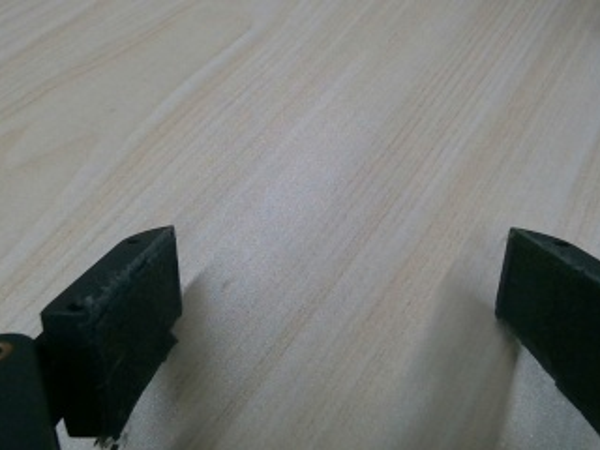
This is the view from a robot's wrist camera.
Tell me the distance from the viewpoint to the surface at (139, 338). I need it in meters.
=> ~0.073 meters.
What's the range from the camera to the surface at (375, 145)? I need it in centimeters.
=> ~13.0 centimeters.
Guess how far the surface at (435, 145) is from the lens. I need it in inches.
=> ~5.1 inches.
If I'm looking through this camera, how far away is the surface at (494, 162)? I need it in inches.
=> ~5.0 inches.
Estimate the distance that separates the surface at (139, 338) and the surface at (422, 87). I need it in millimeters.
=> ~122 millimeters.
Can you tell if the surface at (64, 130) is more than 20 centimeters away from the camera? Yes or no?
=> No.
